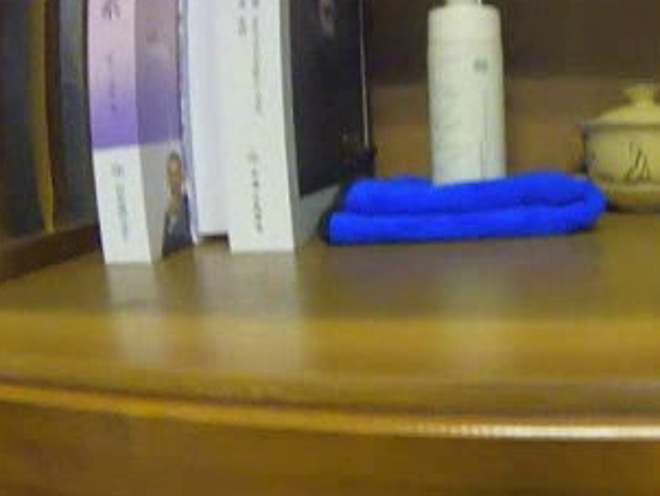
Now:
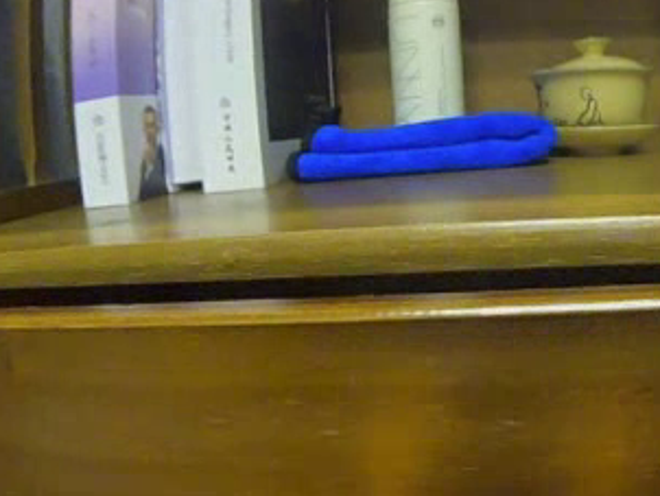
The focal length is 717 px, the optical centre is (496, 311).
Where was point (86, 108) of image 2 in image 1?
[105, 156]
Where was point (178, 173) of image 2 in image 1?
[203, 223]
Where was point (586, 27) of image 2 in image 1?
[636, 66]
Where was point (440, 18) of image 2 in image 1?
[483, 61]
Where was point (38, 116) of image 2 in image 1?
[55, 154]
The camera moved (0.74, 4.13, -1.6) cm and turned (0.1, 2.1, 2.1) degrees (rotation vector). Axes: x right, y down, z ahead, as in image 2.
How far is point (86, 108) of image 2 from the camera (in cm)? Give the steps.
Match in image 1: (105, 156)
Lens distortion: too large to triangulate
Depth by eye ≈ 31.1 cm
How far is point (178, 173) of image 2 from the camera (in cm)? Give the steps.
Match in image 1: (203, 223)
Lens distortion: too large to triangulate
Depth by eye ≈ 36.5 cm
